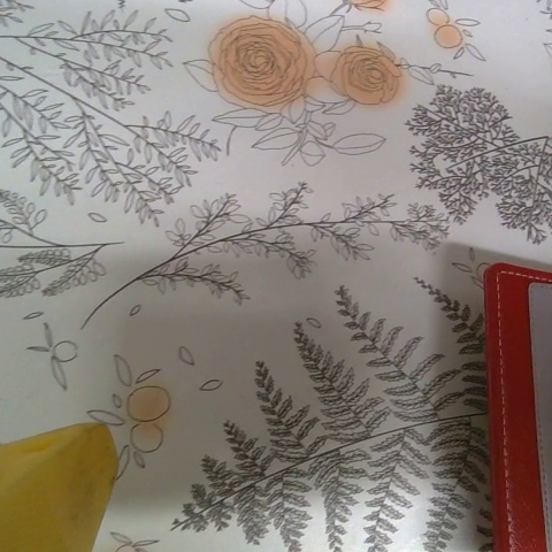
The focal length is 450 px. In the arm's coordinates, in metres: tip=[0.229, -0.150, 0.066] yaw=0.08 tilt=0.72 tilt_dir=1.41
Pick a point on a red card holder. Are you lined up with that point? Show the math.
Red card holder: pixel (520, 531)
Spot straight below the gripper: (301, 421)
Error right in the picture ≈ 0.064 m
Error up in the picture ≈ -0.031 m
Picture right, in the arm's axes = (cos(yaw), sin(yaw)) = (cos(0.08), sin(0.08)) = (0.997, 0.080)
Picture up, in the arm's axes = (-sin(yaw), cos(yaw)) = (-0.080, 0.997)
Move = error right × picture right + error up × picture up = 0.064 × (0.997, 0.080) + (-0.031) × (-0.080, 0.997) = (0.066, -0.026) m
Goal = tip + move = (0.229, -0.150) + (0.066, -0.026) = (0.295, -0.176) m
Length of the move = √(0.066² + (-0.026)²) = 0.071 m
Lined up (within 0.02 m)? 0.071 ≥ 0.02, so no
